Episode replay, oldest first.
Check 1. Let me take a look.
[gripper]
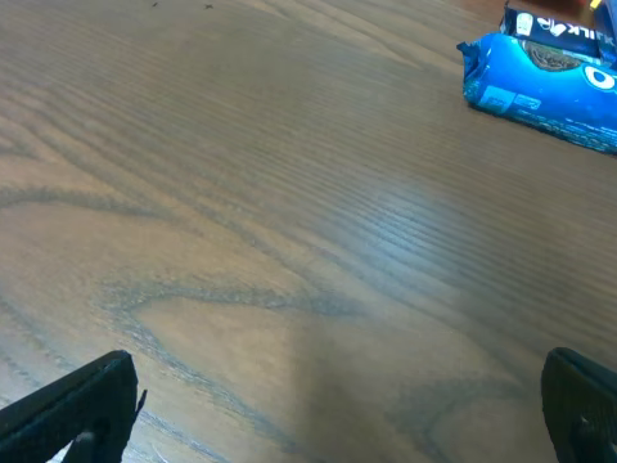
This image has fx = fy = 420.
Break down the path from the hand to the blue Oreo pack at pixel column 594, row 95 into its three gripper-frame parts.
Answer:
Roughly 147 mm right, 43 mm up and 174 mm forward.
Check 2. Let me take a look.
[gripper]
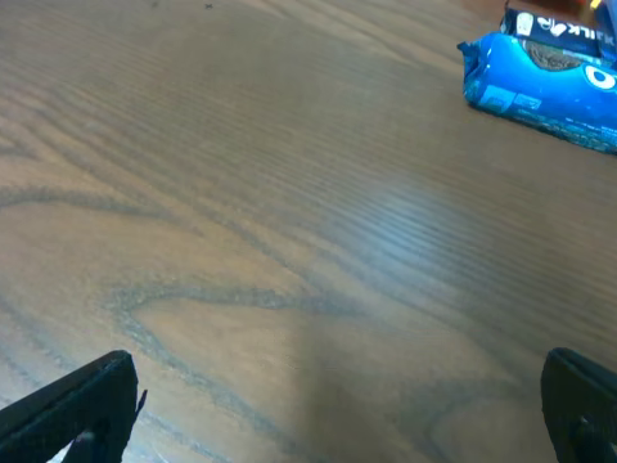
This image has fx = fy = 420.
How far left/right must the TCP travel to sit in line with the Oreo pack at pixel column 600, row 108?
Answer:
Probably 152 mm right.
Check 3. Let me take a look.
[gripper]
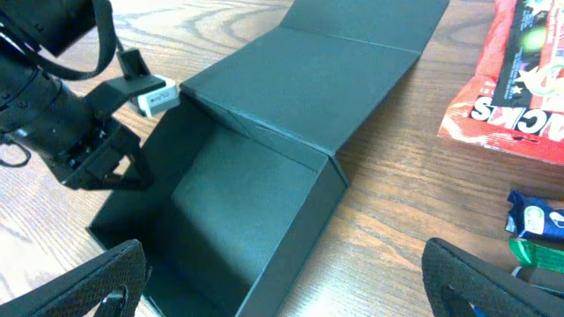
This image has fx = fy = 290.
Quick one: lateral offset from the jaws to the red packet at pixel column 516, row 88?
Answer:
193 mm right, more or less.
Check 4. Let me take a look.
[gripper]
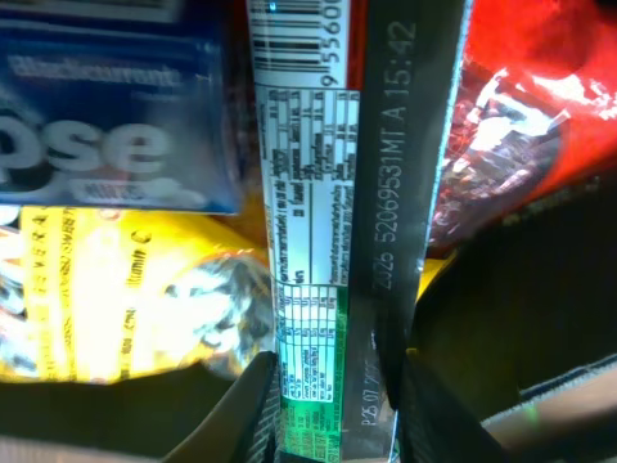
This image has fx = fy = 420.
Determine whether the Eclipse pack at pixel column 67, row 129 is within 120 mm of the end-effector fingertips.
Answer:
Yes
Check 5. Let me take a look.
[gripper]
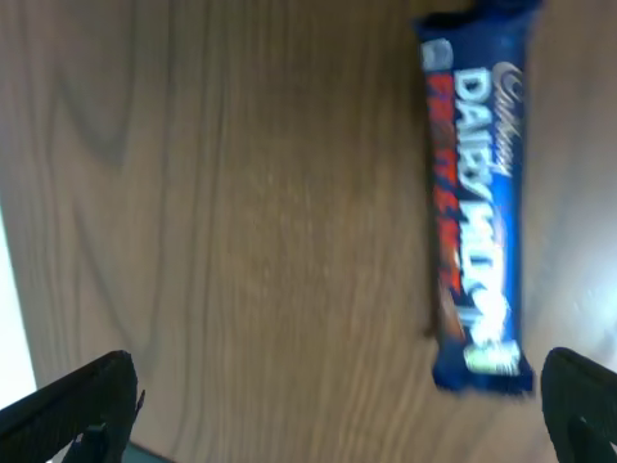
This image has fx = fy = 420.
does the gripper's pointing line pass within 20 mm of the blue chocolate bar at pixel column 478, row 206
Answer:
No
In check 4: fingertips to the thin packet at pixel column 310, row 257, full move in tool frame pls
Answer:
You'd move 4 mm left, 34 mm up and 4 mm back.
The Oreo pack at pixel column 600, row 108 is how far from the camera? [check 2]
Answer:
Approximately 237 mm.
